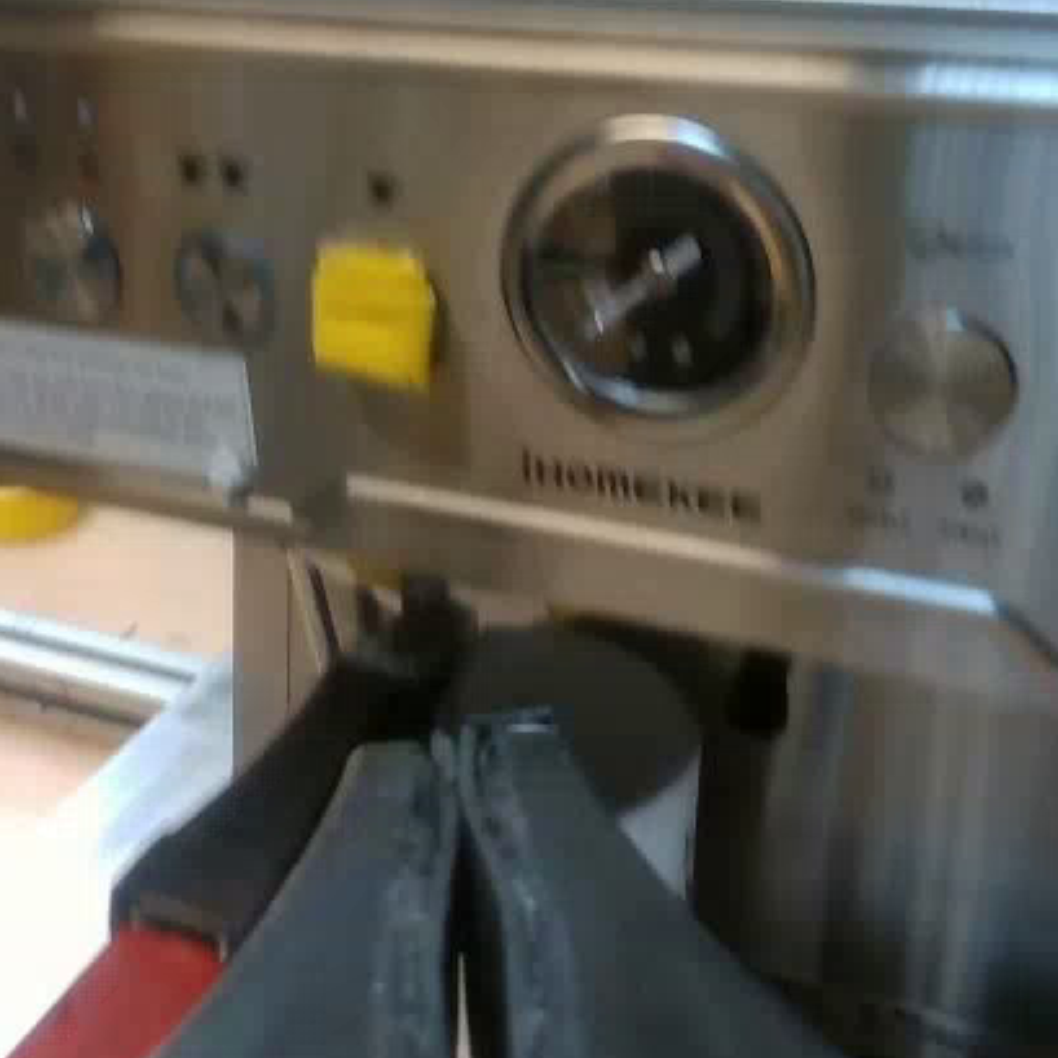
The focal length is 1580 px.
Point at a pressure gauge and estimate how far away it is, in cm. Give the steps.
Position in the image: (658, 270)
Endpoints: (546, 164), (775, 393)
Size in the image = √((775 − 546)² + (393 − 164)²) = 324 px
Physical size ≈ 4.8 cm
Distance = focal length × physical size ÷ size in the image = 1580 × 4.8 ÷ 324 = 23.4 cm
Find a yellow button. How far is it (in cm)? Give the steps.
Position in the image: (371, 291)
Endpoints: (367, 377), (379, 243)
Size in the image = √((379 − 367)² + (377 − 243)²) = 135 px
Physical size ≈ 2.2 cm
Distance = focal length × physical size ÷ size in the image = 1580 × 2.2 ÷ 135 = 25.7 cm
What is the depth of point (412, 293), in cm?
24.9
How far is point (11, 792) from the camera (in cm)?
58.7
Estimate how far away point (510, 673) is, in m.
0.33
